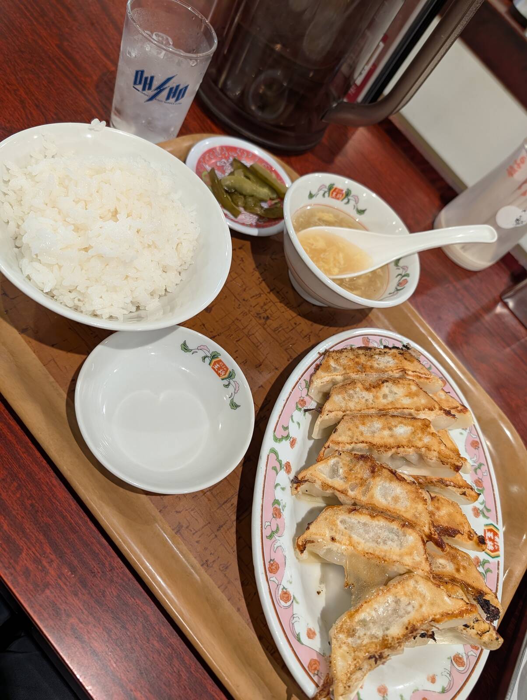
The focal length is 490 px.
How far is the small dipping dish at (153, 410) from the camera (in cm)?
27.0
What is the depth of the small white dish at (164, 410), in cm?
27.0
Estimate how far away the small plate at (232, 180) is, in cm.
37.8
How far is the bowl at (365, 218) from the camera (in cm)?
36.9
